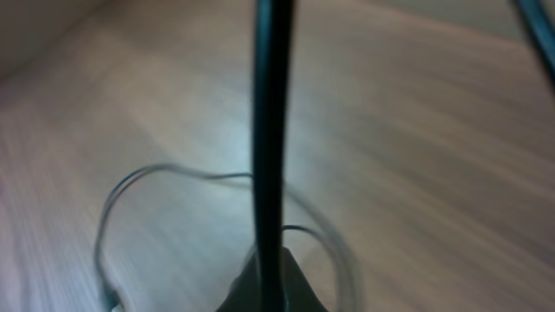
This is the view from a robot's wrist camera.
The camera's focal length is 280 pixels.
What's the depth to pixel (x=225, y=210)? Measure in mm.
332 millimetres.
Tell which is farther away: pixel (x=420, y=273) or pixel (x=146, y=30).
Pixel (x=146, y=30).
Which has the larger distance to the camera, pixel (x=500, y=240) or pixel (x=481, y=100)?
Pixel (x=481, y=100).
